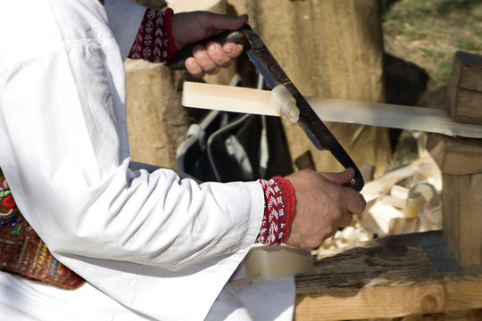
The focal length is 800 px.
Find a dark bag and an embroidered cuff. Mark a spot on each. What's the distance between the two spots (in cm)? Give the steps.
Dark bag: at (235, 148), depth ~ 186.5 cm
Embroidered cuff: at (277, 210), depth ~ 111.9 cm
Gap in the image plane ~ 11.7 cm
Depth gap = 186.5 - 111.9 = 74.6 cm
Distance = sqrt(gap in the image plane**2 + depth gap**2) = sqrt(11.7**2 + 74.6**2) = 75.5 cm
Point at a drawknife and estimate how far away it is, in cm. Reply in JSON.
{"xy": [285, 94], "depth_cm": 125.1}
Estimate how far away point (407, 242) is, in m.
1.41
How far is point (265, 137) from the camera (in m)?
1.96
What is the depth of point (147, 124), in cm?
180.5
